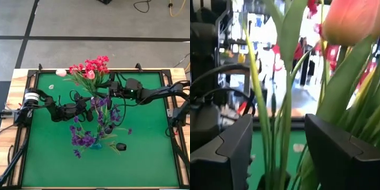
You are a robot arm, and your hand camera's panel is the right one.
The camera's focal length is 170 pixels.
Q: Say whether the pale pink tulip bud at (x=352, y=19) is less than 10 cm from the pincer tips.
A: yes
